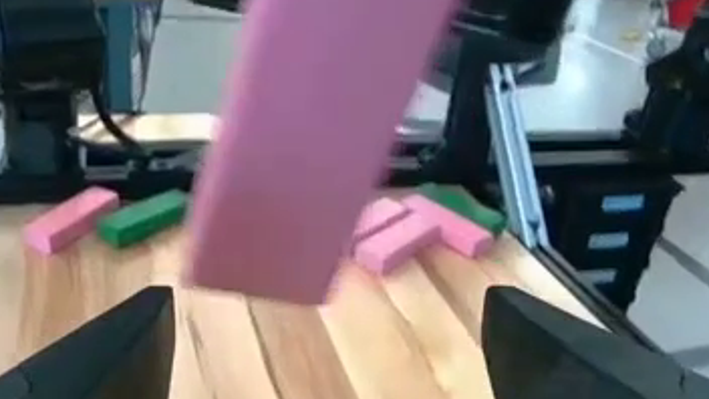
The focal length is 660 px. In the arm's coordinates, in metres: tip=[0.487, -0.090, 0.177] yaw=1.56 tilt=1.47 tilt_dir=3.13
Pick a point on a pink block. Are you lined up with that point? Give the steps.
Pink block: pixel (65, 222)
Where the gripper would land if lowered straight down: (338, 319)
Gap right in the image ≈ -0.152 m
Gap up in the image ≈ 0.315 m
Image right, in the arm's axes = (cos(yaw), sin(yaw)) = (cos(1.56), sin(1.56)) = (0.011, 1.000)
Image up, in the arm's axes = (-sin(yaw), cos(yaw)) = (-1.000, 0.011)
Move = gap right * image right + gap up * image up = -0.152 * (0.011, 1.000) + 0.315 * (-1.000, 0.011) = (-0.317, -0.149) m
Goal = tip + move = (0.487, -0.090) + (-0.317, -0.149) = (0.170, -0.239) m
Length of the move = sqrt((-0.317)^2 + (-0.149)^2) = 0.350 m
Lined up (within 0.02 m)? 0.350 >= 0.02, so no
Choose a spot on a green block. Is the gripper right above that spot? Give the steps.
Green block: pixel (127, 226)
Where the gripper would land if lowered straight down: (338, 319)
Gap right in the image ≈ -0.109 m
Gap up in the image ≈ 0.318 m
Image right, in the arm's axes = (cos(yaw), sin(yaw)) = (cos(1.56), sin(1.56)) = (0.011, 1.000)
Image up, in the arm's axes = (-sin(yaw), cos(yaw)) = (-1.000, 0.011)
Move = gap right * image right + gap up * image up = -0.109 * (0.011, 1.000) + 0.318 * (-1.000, 0.011) = (-0.319, -0.106) m
Goal = tip + move = (0.487, -0.090) + (-0.319, -0.106) = (0.168, -0.196) m
Length of the move = sqrt((-0.319)^2 + (-0.106)^2) = 0.336 m
Lined up (within 0.02 m)? 0.336 >= 0.02, so no
